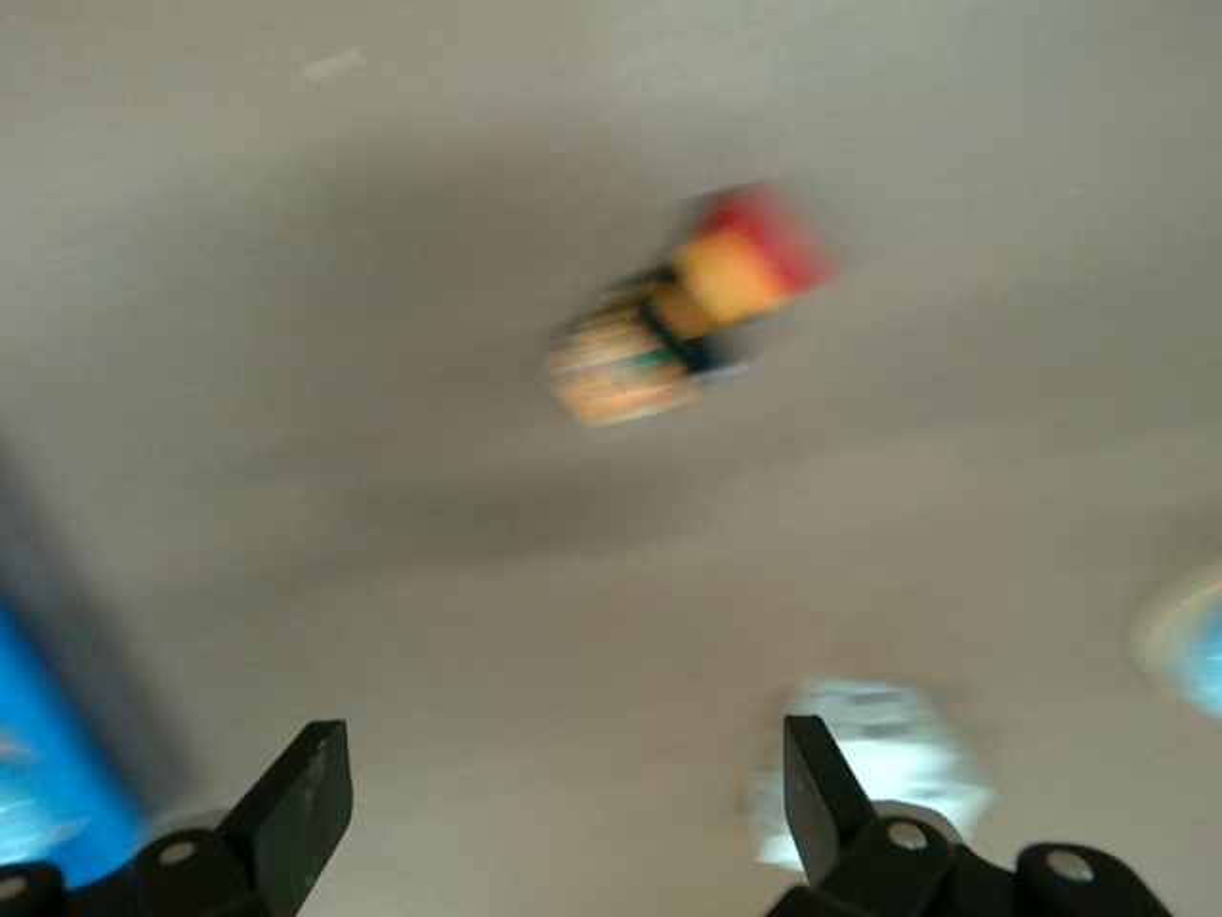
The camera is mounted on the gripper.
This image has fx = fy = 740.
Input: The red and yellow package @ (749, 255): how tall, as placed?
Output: It's 30 mm tall.
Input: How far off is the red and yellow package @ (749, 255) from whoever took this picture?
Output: It's 213 mm away.
